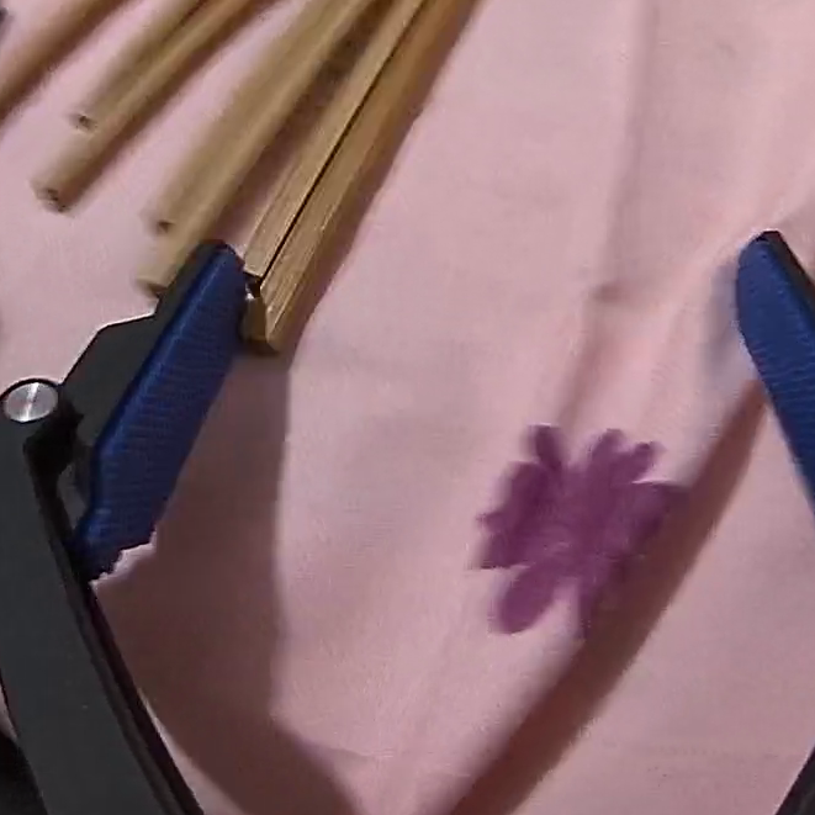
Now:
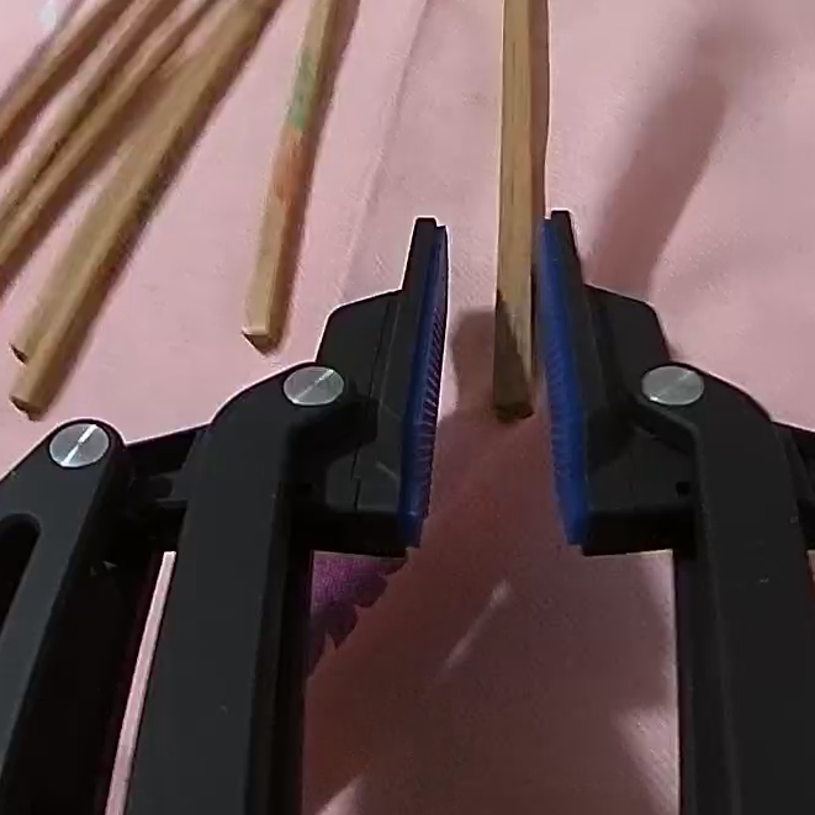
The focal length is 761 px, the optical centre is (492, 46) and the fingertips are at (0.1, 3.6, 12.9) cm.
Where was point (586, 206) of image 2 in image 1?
out of view
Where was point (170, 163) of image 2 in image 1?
[366, 25]
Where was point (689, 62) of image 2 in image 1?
out of view
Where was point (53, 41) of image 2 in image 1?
out of view
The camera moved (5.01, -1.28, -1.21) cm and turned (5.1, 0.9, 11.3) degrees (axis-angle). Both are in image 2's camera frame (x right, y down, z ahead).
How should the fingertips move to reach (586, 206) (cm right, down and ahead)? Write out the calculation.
Match in image 1: out of view, so can't triangulate
Depth ≈ 15.0 cm
Right of the camera = (x − centre x) × depth ÷ focal length = (586 − 492) × 15.0 ÷ 761 = 1.9 cm
Down from the camera = (y − centre y) × depth ÷ focal length = (206 − 46) × 15.0 ÷ 761 = 3.2 cm
From the fingertips = (right, down, depth) − fingertips = (1.9, 3.2, 15.0) − (0.1, 3.6, 12.9) = (1.8, -0.4, 2.1) cm
Would the fingertips close on that exact spot? no
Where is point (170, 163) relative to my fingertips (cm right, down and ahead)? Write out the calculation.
Match in image 1: (366, 25)
Lens distortion: too large to triangulate
Depth ≈ 17.9 cm
Right of the camera ≈ -8.2 cm
Down from the camera ≈ 3.0 cm
From the fingertips = (right, down, depth) − fingertips = (-8.2, 3.0, 17.9) − (0.1, 3.6, 12.9) = (-8.3, -0.6, 5.0) cm
Would the fingertips close on that exact spot? no
